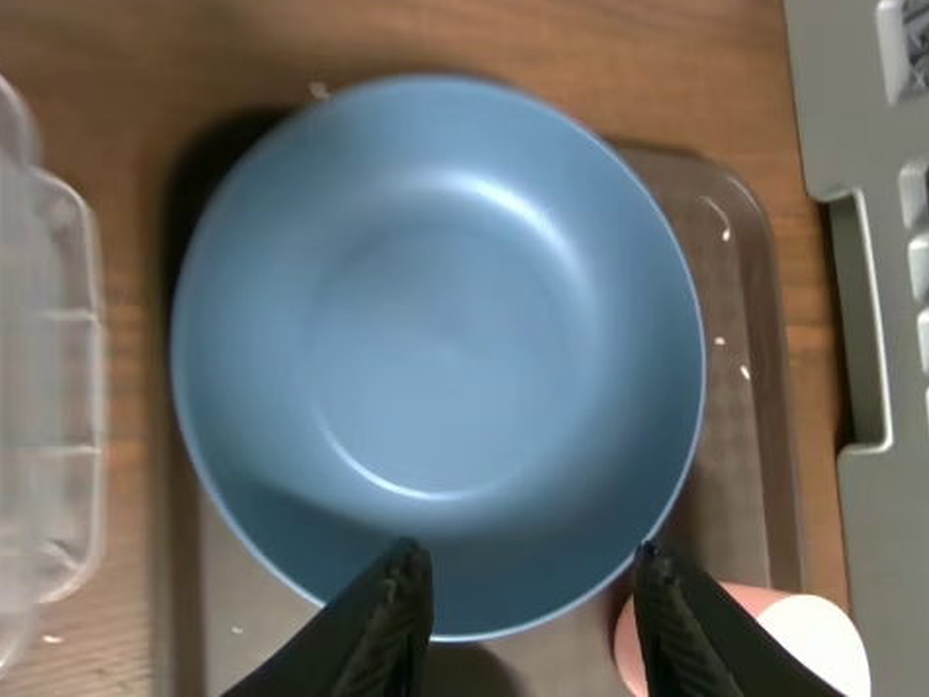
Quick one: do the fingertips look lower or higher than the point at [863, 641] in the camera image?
Higher

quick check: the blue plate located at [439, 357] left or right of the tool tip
Left

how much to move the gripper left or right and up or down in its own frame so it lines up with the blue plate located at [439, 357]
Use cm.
3.8 centimeters left, 5.2 centimeters down

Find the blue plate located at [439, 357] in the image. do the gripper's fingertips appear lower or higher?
Lower

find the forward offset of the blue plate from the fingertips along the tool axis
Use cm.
17.2 centimeters

